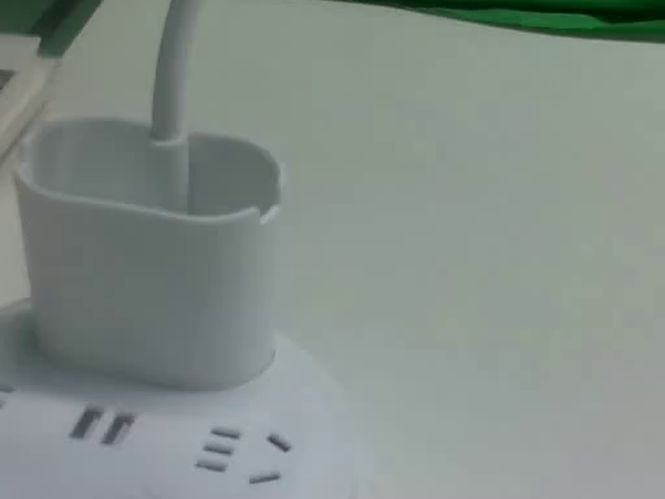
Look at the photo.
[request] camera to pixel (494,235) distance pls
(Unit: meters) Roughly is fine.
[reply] Its depth is about 0.45 meters.
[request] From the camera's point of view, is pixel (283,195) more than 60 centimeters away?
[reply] Nope
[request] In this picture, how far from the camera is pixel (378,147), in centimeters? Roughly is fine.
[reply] About 50 centimeters from the camera.
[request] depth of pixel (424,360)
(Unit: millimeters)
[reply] Roughly 384 millimeters.
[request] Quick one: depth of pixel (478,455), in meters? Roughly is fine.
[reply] 0.35 meters, roughly.
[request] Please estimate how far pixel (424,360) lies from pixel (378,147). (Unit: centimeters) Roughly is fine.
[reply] It's about 15 centimeters.
